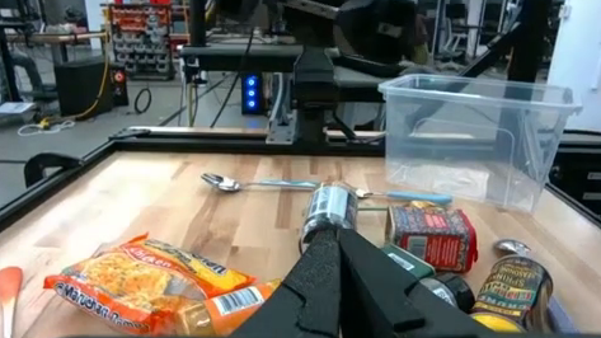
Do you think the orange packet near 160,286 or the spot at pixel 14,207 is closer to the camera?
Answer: The nearer one is the orange packet near 160,286.
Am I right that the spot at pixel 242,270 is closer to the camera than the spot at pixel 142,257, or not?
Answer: no
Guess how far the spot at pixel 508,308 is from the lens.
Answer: The spot at pixel 508,308 sits about 11.8 in away.
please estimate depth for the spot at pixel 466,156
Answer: Somewhere near 22.5 in.
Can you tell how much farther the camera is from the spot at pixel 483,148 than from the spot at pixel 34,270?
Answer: The spot at pixel 483,148 is farther by 6.0 in.
